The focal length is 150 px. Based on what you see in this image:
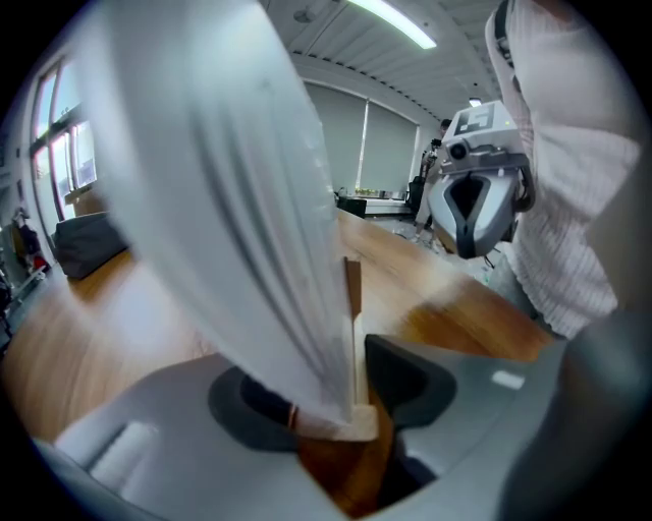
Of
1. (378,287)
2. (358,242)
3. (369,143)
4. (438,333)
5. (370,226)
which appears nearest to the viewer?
(438,333)

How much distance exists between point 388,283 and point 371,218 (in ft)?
11.23

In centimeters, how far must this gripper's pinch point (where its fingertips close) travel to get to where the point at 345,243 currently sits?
18.9

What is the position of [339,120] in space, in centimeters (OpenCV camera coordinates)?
(18.7, -254.7, 222.0)

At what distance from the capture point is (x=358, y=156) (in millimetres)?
2713

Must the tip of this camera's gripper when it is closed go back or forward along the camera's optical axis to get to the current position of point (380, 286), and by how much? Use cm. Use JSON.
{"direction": "forward", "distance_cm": 7.1}

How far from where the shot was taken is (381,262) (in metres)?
0.23

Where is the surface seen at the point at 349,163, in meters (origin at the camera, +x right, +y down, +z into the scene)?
(0.405, -1.922, 2.733)

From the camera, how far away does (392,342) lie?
82 mm

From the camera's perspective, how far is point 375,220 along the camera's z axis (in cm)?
327.9

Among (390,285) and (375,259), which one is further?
(375,259)

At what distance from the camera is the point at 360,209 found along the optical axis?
2.78 metres

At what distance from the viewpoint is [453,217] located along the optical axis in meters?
0.10

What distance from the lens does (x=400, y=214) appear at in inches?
143.96

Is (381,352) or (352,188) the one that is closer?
(381,352)

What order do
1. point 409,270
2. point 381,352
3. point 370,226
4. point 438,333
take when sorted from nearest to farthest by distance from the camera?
point 381,352, point 438,333, point 409,270, point 370,226

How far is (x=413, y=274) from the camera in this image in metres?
0.21

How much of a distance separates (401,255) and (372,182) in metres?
3.47

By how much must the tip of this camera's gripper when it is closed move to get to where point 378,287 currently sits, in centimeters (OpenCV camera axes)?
(5.1, -2.0, 6.9)

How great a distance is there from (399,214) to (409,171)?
115.2 centimetres

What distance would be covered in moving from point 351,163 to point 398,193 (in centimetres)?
157.9

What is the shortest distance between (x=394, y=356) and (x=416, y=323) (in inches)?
3.28

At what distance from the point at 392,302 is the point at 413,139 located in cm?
452.0

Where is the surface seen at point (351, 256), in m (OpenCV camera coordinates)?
(0.035, -0.005, 0.235)

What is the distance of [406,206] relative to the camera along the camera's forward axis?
3574 millimetres
